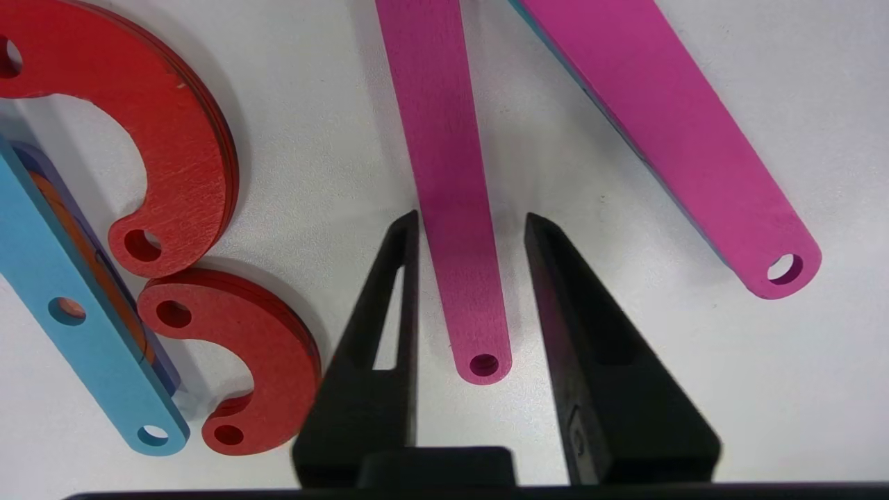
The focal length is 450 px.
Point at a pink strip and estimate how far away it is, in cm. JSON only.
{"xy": [421, 23], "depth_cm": 10.1}
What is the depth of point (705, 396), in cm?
15.7
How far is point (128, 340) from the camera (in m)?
0.13
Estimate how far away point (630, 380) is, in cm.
7.3
